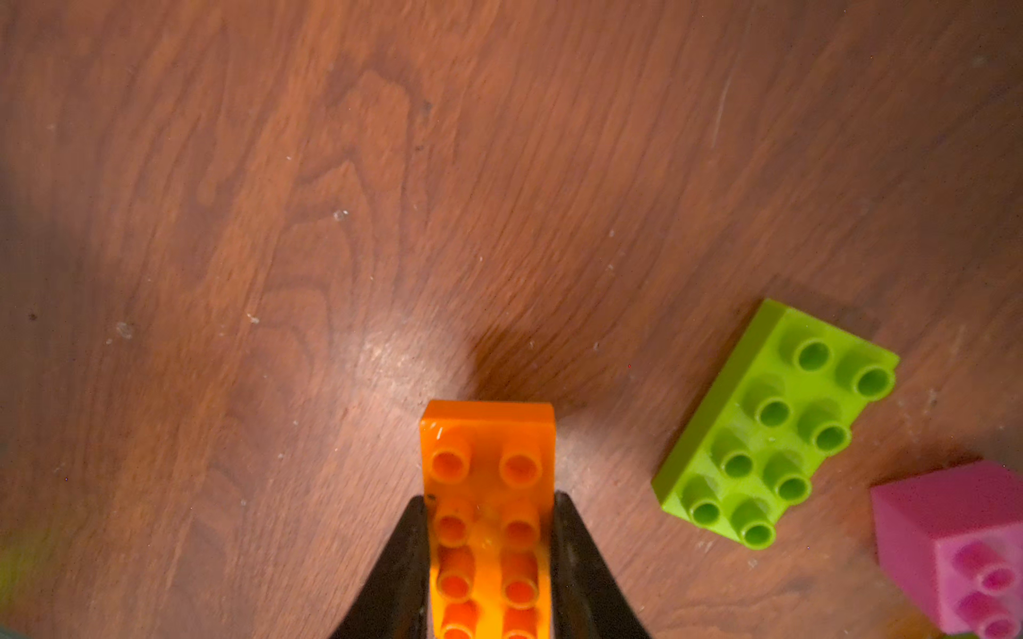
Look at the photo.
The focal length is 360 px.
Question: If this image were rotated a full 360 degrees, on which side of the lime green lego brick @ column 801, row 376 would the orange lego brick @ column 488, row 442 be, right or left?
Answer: left

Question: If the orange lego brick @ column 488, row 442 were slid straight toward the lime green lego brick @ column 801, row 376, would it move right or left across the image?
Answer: right

